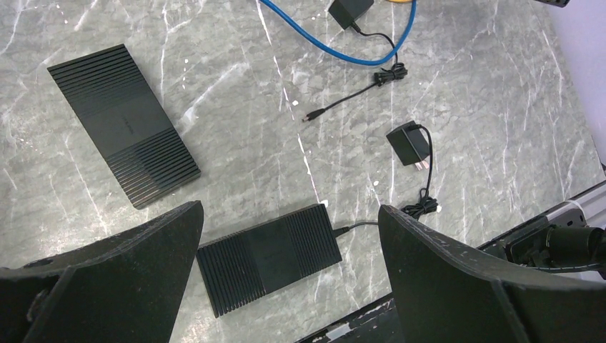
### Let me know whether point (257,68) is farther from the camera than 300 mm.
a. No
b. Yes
b

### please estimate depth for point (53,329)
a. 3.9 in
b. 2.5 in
b

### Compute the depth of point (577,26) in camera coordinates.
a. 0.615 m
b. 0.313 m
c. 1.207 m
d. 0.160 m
a

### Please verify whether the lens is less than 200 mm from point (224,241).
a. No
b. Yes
a

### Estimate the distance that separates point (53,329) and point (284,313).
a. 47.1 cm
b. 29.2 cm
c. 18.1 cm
b

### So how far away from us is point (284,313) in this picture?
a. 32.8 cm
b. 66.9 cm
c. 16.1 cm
a

